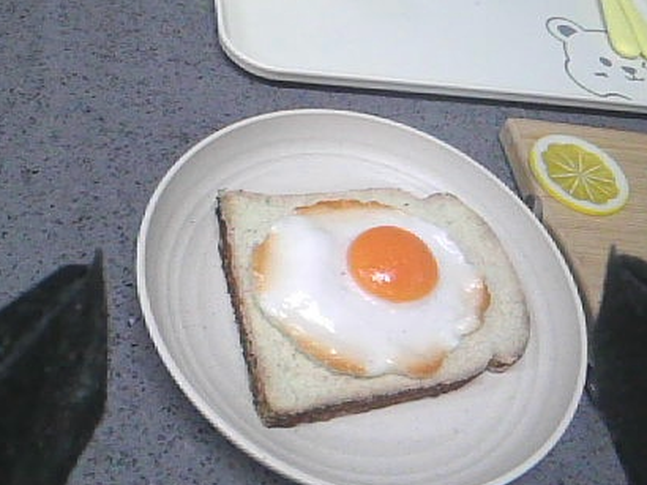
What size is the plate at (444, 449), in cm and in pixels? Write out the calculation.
Actual span ≈ 19.3 cm
Edge pixels: (151, 202), (573, 413)
Span in pixels = sqrt((573 - 151)^2 + (413 - 202)^2) = 472 px
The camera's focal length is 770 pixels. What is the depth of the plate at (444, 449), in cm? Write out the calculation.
Depth = focal length * actual span / span in pixels = 770 * 19.3 / 472 = 31.5 cm
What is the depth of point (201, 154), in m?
0.357
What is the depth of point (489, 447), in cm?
30.8
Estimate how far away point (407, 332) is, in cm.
32.0
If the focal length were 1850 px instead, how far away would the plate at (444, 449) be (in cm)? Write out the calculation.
Depth = focal length * actual span / span in pixels = 1850 * 19.3 / 472 = 75.6 cm
